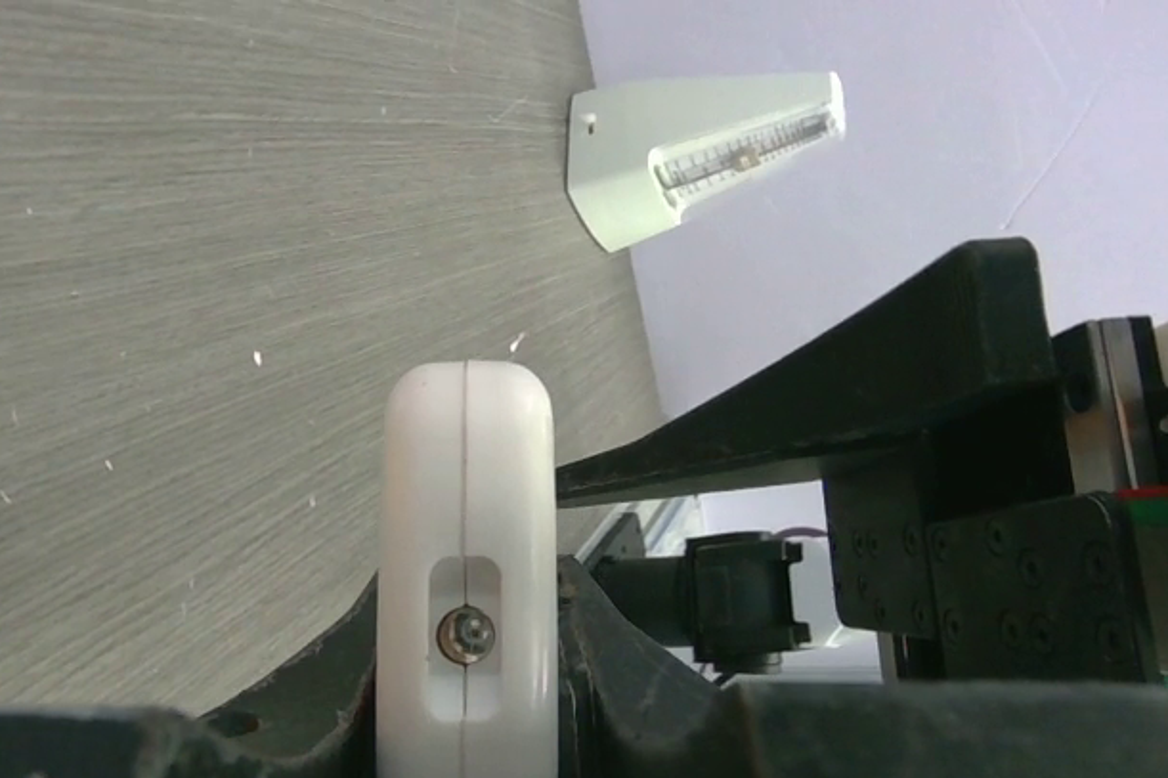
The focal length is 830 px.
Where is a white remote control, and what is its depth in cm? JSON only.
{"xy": [467, 480], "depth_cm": 8.1}
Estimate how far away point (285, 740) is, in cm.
6.9
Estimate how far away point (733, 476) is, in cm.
17.2
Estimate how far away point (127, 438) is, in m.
0.264
